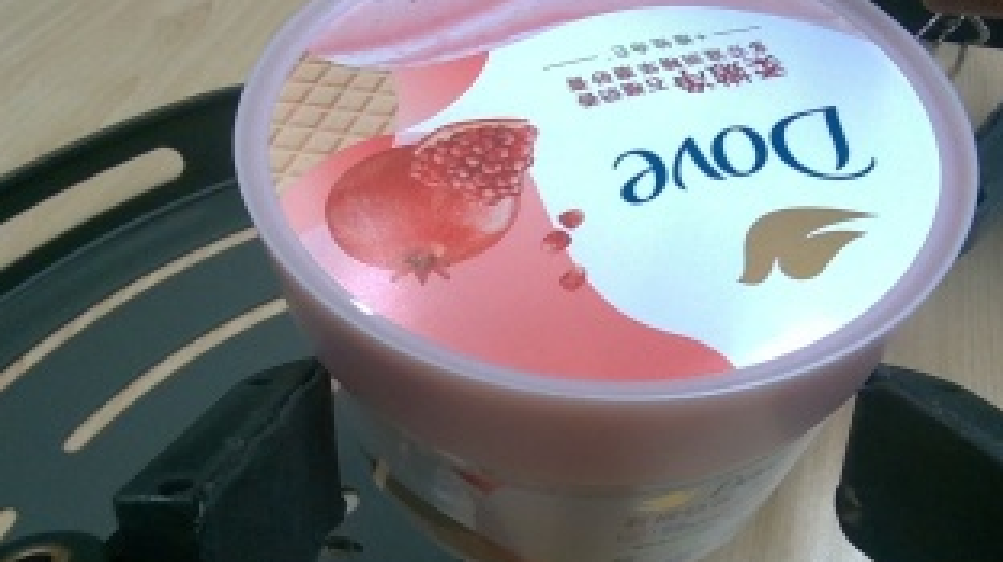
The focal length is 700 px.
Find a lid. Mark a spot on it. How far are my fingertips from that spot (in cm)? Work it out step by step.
Where the fingertips would meet: at (586, 425), depth ≈ 11.4 cm
Lid: at (609, 187), depth ≈ 7.5 cm
Ahead = object depth - fingertip depth = 7.5 - 11.4 = -3.9 cm
Right of the fingertips ≈ -0.1 cm
Down from the fingertips ≈ -2.8 cm
Distance = √(ahead² + right² + down²) = √((-3.9)² + (-0.1)² + (-2.8)²) = 4.8 cm
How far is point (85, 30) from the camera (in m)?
0.35
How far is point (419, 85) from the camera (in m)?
0.08
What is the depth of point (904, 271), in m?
0.07
